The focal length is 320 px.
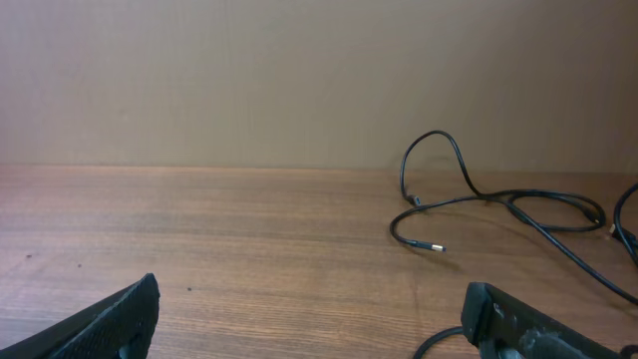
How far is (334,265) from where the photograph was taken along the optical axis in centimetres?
38.2

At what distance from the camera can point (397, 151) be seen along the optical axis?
61.2 cm

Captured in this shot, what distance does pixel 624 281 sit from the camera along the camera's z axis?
344mm

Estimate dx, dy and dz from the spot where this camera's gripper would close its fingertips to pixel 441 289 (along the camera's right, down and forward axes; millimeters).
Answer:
(134, 83, 248)

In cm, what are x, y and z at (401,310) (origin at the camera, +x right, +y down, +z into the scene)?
(8.5, 13.1, 32.0)

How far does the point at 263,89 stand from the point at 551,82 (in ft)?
1.598

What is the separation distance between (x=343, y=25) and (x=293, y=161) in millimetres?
261

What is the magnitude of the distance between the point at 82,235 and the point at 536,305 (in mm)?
570

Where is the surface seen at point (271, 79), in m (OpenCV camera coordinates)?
(-0.079, -0.178, 0.577)

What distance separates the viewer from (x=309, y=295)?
0.341m

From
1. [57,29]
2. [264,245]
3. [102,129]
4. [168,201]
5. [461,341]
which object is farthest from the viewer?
[102,129]

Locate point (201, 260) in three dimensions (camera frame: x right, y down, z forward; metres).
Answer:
(-0.140, 0.101, 0.397)

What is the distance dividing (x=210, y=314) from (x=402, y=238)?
0.804 feet

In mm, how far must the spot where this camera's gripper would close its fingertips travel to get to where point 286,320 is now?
244

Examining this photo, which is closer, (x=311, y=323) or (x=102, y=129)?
(x=311, y=323)

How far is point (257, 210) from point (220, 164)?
0.208m

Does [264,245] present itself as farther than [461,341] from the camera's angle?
Yes

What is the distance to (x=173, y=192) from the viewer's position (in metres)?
0.564

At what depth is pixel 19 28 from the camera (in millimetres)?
585

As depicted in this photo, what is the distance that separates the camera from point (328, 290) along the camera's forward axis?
1.140 ft

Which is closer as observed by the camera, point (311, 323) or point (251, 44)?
point (311, 323)

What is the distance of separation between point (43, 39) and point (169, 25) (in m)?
0.251

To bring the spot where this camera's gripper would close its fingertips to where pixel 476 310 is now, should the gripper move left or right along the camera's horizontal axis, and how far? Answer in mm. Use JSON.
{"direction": "right", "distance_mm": 46}

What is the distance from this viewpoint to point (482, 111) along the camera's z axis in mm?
561

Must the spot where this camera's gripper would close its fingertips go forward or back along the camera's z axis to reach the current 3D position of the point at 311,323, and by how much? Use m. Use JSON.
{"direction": "forward", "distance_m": 0.215}

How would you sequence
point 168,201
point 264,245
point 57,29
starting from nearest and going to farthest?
1. point 264,245
2. point 168,201
3. point 57,29

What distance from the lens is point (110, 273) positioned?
38.2 cm
